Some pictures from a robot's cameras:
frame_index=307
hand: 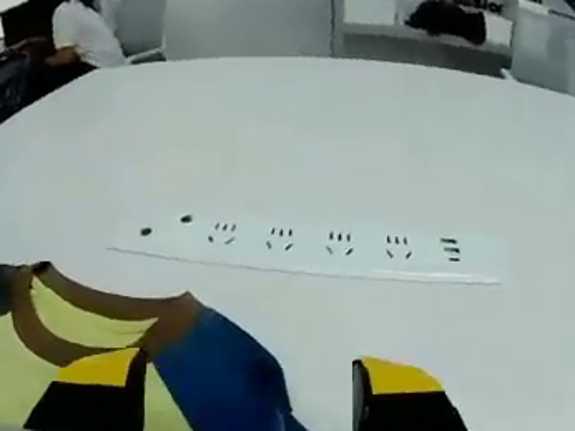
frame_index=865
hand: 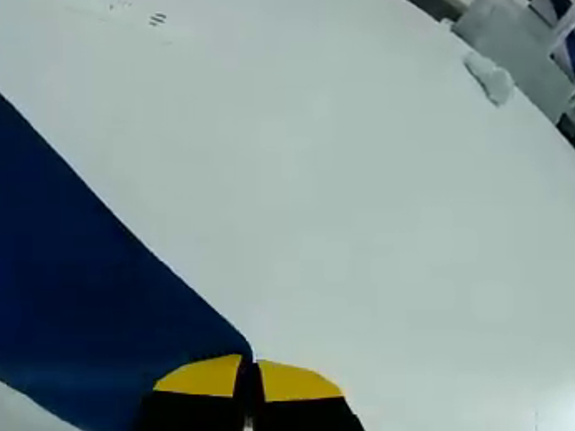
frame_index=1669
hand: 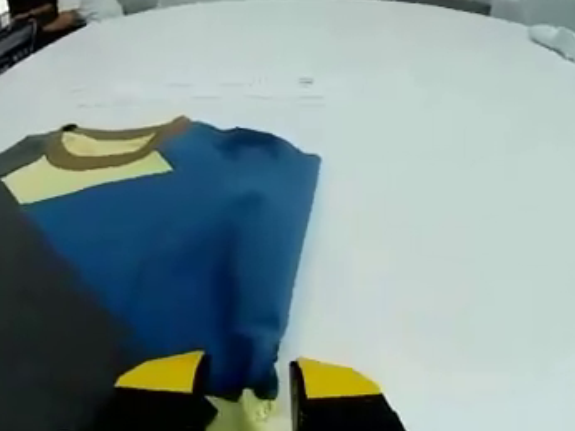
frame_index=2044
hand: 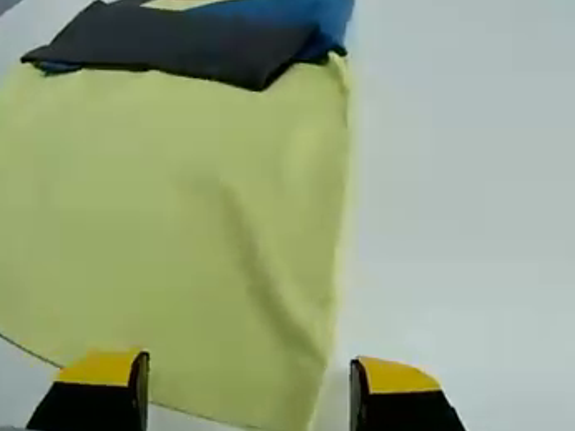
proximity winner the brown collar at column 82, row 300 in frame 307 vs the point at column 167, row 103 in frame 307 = brown collar at column 82, row 300 in frame 307
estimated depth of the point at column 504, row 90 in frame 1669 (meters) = 0.319
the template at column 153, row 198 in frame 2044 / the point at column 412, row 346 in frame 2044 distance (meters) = 0.145
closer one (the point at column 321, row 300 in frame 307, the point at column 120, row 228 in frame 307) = point at column 321, row 300 in frame 307
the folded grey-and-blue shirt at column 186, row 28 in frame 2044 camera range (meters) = 0.281
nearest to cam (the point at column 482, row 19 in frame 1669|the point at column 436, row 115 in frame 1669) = point at column 436, row 115 in frame 1669
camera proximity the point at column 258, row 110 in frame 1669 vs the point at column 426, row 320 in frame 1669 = point at column 426, row 320 in frame 1669
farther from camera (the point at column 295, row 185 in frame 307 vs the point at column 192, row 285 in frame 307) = point at column 295, row 185 in frame 307
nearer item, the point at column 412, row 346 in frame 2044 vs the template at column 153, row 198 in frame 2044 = point at column 412, row 346 in frame 2044
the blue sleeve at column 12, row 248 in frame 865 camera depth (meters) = 0.126
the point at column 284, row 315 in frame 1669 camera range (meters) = 0.133
